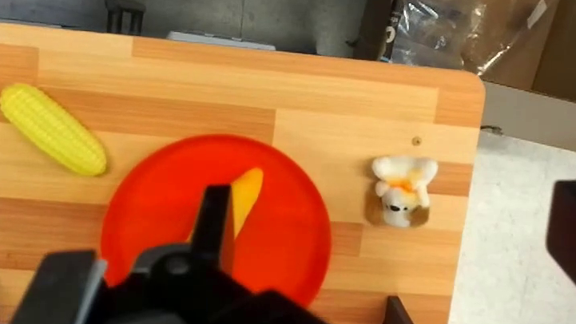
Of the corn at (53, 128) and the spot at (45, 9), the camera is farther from the spot at (45, 9).
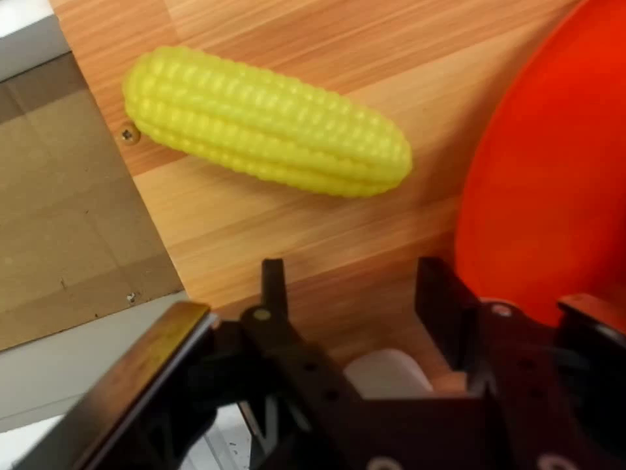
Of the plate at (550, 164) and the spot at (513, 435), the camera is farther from the plate at (550, 164).
